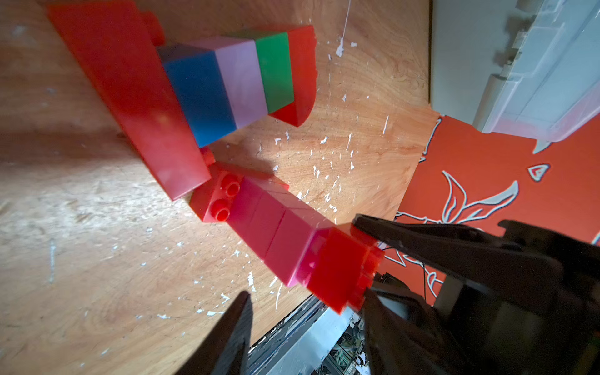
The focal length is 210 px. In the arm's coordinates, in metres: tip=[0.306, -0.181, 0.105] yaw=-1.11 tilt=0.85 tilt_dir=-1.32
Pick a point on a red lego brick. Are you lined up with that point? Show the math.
Red lego brick: pixel (294, 113)
Where the gripper would land if it went straight down: (275, 273)
Error right in the picture ≈ 0.054 m
Error up in the picture ≈ 0.053 m
Picture right, in the arm's axes = (cos(yaw), sin(yaw)) = (cos(-1.11), sin(-1.11)) = (0.445, -0.896)
Picture up, in the arm's axes = (-sin(yaw), cos(yaw)) = (0.896, 0.445)
Move = error right × picture right + error up × picture up = 0.054 × (0.445, -0.896) + 0.053 × (0.896, 0.445) = (0.072, -0.025) m
Goal = tip + move = (0.306, -0.181) + (0.072, -0.025) = (0.378, -0.206) m
Distance to move = √(0.072² + (-0.025)²) = 0.076 m
Lined up (within 0.02 m)? 0.076 ≥ 0.02, so no
